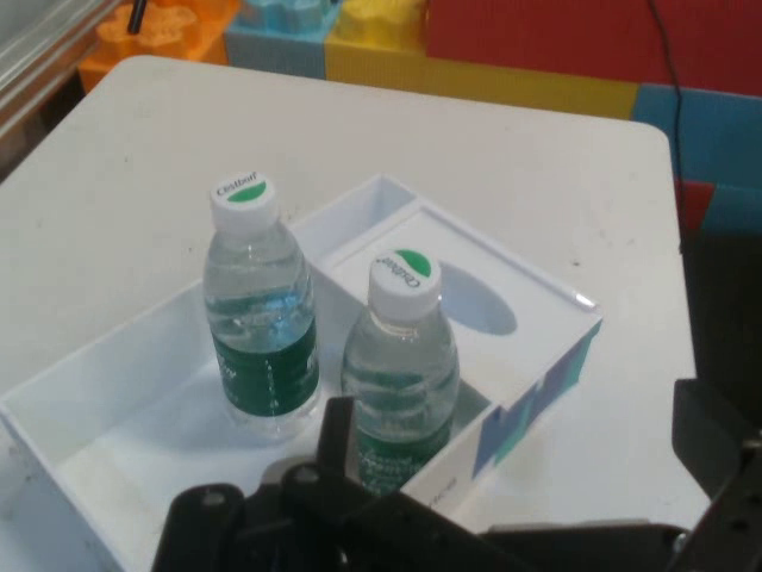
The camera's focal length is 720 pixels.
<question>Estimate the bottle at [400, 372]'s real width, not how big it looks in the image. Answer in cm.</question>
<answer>I'd say 6 cm.</answer>
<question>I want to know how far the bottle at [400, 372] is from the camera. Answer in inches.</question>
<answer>About 13 in.</answer>
